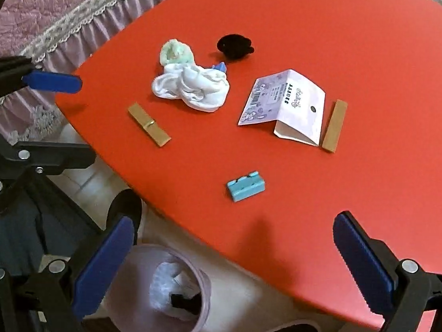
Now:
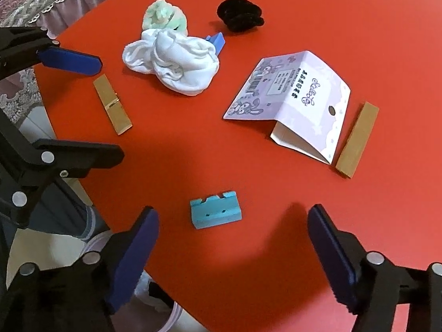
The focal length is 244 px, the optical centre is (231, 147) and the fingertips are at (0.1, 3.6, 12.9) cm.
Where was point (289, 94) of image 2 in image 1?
[282, 101]
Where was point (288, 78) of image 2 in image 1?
[279, 91]
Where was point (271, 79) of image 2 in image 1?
[267, 93]
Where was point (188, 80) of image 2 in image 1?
[209, 100]
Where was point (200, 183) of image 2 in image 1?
[231, 170]
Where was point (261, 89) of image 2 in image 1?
[262, 101]
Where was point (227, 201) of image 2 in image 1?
[253, 178]
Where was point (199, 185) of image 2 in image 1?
[231, 172]
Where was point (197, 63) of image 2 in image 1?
[216, 87]
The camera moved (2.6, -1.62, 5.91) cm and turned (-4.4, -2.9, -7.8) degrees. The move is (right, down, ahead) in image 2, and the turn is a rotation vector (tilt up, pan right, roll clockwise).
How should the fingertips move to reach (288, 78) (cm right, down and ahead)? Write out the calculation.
In image 1: (279, 91)
Lens distortion: small
Corrected for the turn = (279, 91) rotated by (4.4, 2.9, 7.8) degrees = (302, 78)
Parallax in x = 302 - 288 = 14 px
Pixels from centre = 302 - 231 = 71 px
Depth = (focal length * move right - pixels from centre * move ahead) / parallax = (244 * 2.6 - 71 * 5.91) / 14 = (634.4 - 419.61) / 14 = 214.79 / 14 = 15.3 cm
Right of the camera ≈ 3.7 cm
Down from the camera ≈ -4.6 cm
From the fingertips = (right, down, depth) - fingertips = (3.7, -4.6, 15.3) - (0.1, 3.6, 12.9) = (3.6, -8.2, 2.4) cm
Is that point where the fingertips would close? no
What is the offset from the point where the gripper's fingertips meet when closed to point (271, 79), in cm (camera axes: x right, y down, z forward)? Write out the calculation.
In image 1: (267, 93)
Lens distortion: small
Corrected for the turn = (267, 93) rotated by (4.4, 2.9, 7.8) degrees = (289, 79)
Parallax in x = 289 - 271 = 18 px
Pixels from centre = 289 - 231 = 58 px
Depth = (focal length * move right - pixels from centre * move ahead) / parallax = (244 * 2.6 - 58 * 5.91) / 18 = (634.4 - 342.78) / 18 = 291.62 / 18 = 16.2 cm
Right of the camera ≈ 2.7 cm
Down from the camera ≈ -4.7 cm
From the fingertips = (right, down, depth) - fingertips = (2.7, -4.7, 16.2) - (0.1, 3.6, 12.9) = (2.6, -8.3, 3.3) cm
Is that point where the fingertips would close? no
